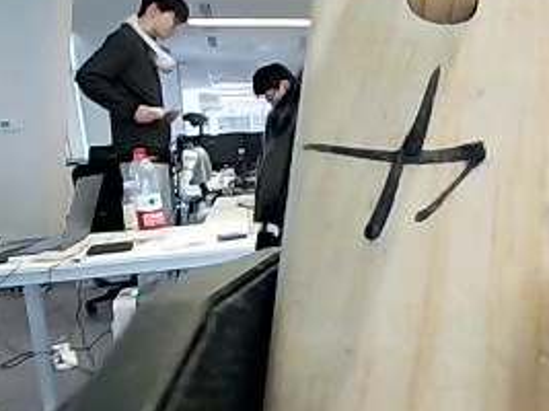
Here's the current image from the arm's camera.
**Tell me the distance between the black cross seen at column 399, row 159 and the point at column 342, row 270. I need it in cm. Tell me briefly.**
About 1.7 cm.

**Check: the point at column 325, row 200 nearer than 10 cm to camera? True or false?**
True.

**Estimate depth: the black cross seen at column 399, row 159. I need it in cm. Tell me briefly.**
8.4 cm or so.

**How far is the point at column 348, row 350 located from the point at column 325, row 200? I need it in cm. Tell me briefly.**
Estimated: 2.0 cm.

